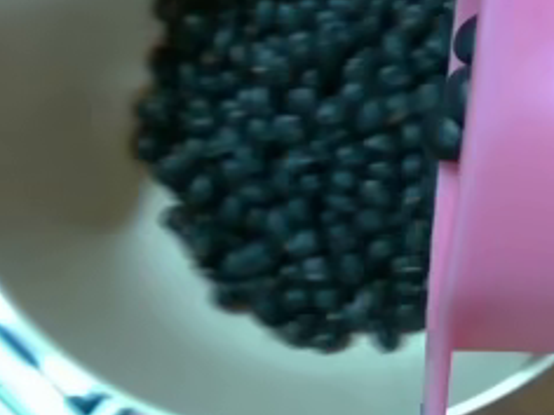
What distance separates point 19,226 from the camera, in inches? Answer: ~7.5 inches.
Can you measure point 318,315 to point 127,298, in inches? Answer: ~1.9 inches.
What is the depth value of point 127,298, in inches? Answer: ~8.0 inches.
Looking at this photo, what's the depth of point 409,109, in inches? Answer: ~7.9 inches.
